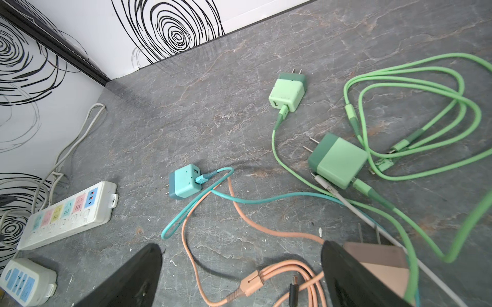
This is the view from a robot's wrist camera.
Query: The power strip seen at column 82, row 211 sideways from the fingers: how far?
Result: Estimate: 333 mm left.
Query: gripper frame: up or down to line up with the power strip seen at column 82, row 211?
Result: You'd move down.
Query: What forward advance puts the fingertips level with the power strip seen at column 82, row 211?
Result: 205 mm more.
